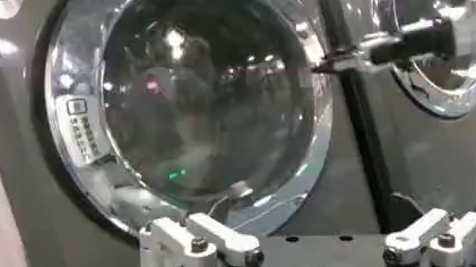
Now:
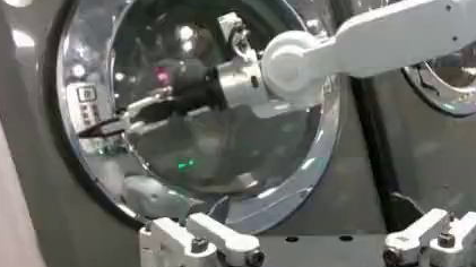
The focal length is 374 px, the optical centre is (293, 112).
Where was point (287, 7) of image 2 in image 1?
[276, 12]
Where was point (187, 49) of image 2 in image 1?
[177, 57]
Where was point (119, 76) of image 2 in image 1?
[107, 85]
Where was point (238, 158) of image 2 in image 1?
[230, 167]
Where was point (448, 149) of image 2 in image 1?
[439, 151]
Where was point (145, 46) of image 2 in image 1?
[134, 55]
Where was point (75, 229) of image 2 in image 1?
[66, 243]
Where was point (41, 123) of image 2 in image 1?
[29, 137]
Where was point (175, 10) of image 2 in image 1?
[165, 18]
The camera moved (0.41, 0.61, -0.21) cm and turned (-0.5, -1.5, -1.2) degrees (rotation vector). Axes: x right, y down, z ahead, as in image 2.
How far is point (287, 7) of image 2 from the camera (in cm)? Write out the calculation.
Match in image 1: (276, 12)
Lens distortion: small
With the camera's turn undone = (276, 12) rotated by (0.5, 1.5, 1.2) degrees = (288, 8)
Disparity in x = 288 − 287 = 1 px, too small to triangulate
Depth ≈ 78.2 cm
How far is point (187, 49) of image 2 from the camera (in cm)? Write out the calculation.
Match in image 1: (177, 57)
Lens distortion: small
With the camera's turn undone = (177, 57) rotated by (0.5, 1.5, 1.2) degrees = (189, 52)
Disparity in y = 52 − 49 = 3 px, too small to triangulate
Depth ≈ 69.7 cm
